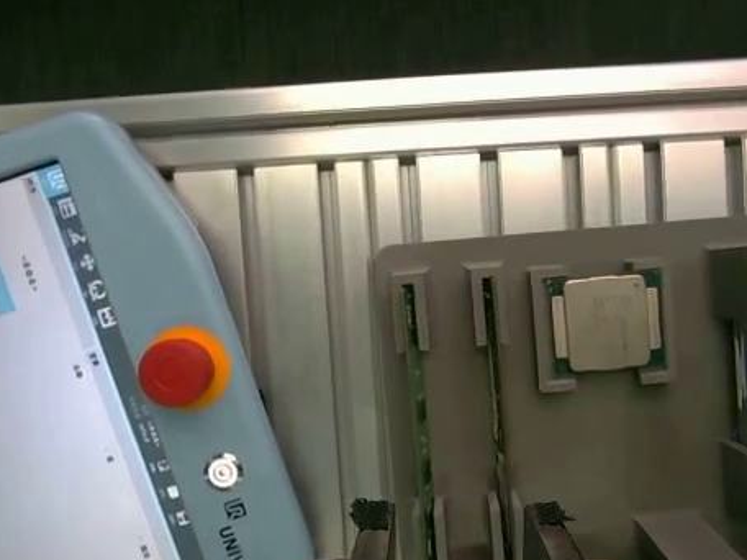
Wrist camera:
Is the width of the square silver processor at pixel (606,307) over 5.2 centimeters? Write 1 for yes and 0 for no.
0
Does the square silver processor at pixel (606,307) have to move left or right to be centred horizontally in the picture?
left
